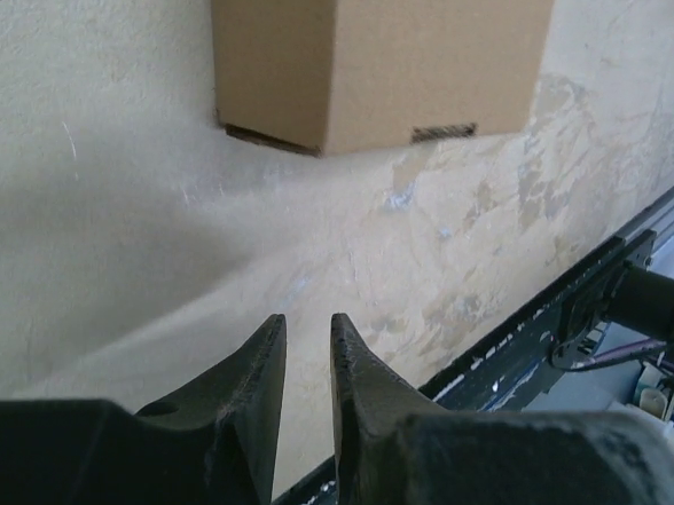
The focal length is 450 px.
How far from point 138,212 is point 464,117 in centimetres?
10.2

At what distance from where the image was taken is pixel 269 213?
16.5 cm

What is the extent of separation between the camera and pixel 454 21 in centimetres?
11.4

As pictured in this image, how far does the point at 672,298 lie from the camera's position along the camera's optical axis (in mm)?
411

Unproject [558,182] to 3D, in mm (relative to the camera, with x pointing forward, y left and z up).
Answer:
(320, -160, 50)

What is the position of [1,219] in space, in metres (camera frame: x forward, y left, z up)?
(0.111, 0.085, 0.008)

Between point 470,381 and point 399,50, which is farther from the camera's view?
point 470,381

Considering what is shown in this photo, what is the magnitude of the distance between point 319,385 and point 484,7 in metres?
0.174

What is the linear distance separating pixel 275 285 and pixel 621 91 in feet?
1.040

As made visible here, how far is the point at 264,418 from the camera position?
86 mm

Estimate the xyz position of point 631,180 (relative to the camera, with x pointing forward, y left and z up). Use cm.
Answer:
(42.4, -28.2, 6.9)

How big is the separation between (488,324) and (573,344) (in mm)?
179

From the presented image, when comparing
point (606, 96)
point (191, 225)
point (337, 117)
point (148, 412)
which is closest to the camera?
point (148, 412)

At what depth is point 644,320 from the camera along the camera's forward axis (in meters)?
0.424

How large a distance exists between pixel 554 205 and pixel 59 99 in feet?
1.040

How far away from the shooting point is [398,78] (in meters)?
0.109

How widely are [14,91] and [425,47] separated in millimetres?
100

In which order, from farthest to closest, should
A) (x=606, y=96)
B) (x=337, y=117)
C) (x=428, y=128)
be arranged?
(x=606, y=96), (x=428, y=128), (x=337, y=117)

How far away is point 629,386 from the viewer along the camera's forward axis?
766mm

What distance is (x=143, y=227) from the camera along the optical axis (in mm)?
136

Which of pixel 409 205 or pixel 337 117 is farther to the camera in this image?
pixel 409 205

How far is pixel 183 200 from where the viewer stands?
14.1cm
